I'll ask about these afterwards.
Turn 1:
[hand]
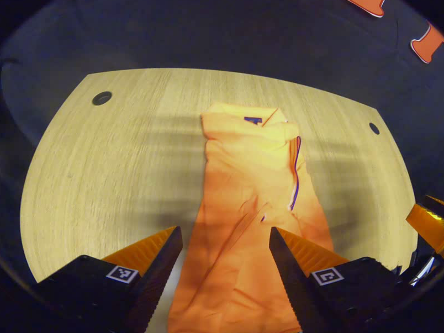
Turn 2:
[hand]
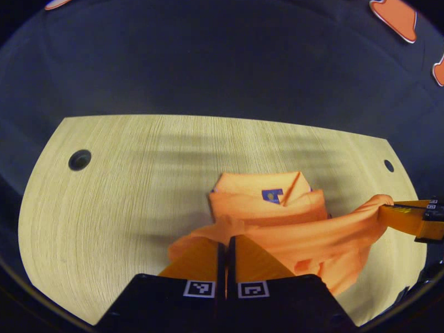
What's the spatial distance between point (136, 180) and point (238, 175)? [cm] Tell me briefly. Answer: Around 19 centimeters.
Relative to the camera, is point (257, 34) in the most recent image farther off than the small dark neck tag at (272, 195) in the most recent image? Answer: Nope.
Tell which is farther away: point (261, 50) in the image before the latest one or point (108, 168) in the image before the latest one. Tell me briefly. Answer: Probably point (261, 50) in the image before the latest one.
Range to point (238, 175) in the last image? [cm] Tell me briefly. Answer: Close to 31 centimeters.
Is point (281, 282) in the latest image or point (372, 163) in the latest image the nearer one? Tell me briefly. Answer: Point (281, 282) in the latest image.
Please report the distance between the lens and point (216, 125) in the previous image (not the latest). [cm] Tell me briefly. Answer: Maybe 34 centimeters.
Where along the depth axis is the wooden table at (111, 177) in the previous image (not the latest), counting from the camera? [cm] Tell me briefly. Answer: Roughly 26 centimeters from the viewpoint.
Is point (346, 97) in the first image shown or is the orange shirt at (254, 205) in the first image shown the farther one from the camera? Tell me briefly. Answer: That would be point (346, 97) in the first image shown.
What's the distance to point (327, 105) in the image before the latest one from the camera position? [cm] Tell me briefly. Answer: Roughly 44 centimeters from the viewpoint.
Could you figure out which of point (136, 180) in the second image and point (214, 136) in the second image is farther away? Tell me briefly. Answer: Point (214, 136) in the second image.
